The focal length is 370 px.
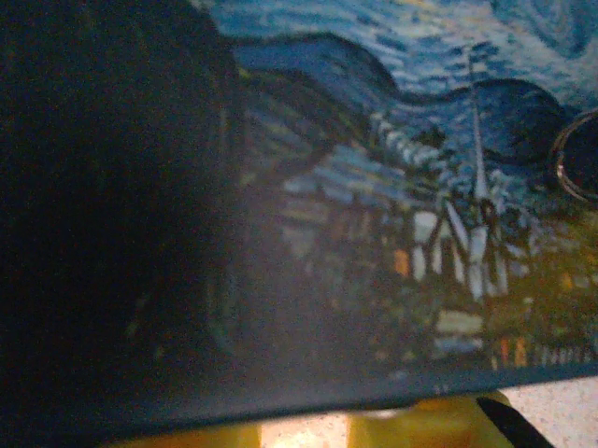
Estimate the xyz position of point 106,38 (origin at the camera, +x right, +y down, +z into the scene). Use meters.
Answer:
(-0.055, -0.053, 0.103)

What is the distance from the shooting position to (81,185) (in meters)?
0.09

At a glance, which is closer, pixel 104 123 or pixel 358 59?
pixel 104 123

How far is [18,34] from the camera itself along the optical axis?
0.09 meters

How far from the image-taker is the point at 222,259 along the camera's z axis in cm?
10.5

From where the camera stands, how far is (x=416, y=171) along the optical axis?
14.6cm

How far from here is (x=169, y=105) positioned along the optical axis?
0.11m

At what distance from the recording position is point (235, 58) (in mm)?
121

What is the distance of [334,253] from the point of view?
0.402 ft

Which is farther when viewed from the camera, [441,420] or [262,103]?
[262,103]

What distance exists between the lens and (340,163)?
0.13 meters

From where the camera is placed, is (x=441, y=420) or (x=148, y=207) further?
(x=148, y=207)

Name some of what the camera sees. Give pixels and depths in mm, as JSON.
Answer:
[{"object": "tin", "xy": [420, 141], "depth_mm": 151}]

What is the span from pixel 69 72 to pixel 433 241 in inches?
5.22

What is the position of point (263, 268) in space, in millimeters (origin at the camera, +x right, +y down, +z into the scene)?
(-11, 13, 110)

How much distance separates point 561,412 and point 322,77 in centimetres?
20.6

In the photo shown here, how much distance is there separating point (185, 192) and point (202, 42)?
0.05 meters

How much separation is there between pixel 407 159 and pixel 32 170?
0.12 m
